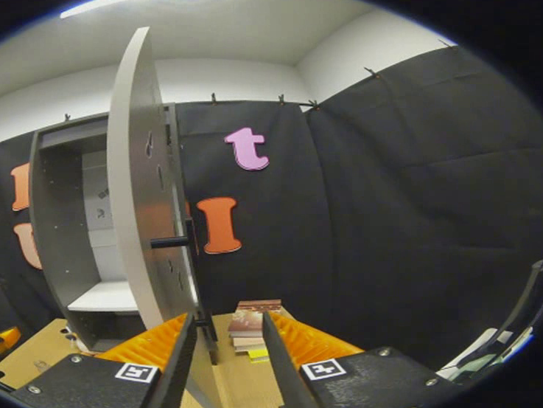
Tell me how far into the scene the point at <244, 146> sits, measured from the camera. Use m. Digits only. 1.22
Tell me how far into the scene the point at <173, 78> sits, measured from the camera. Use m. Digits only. 1.61
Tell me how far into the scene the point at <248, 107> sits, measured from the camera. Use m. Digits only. 1.27
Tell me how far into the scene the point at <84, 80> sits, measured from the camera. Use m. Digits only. 1.23
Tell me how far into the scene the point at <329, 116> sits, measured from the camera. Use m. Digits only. 1.30
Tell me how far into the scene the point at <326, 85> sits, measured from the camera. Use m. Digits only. 1.80
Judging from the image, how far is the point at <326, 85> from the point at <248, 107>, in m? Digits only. 0.99
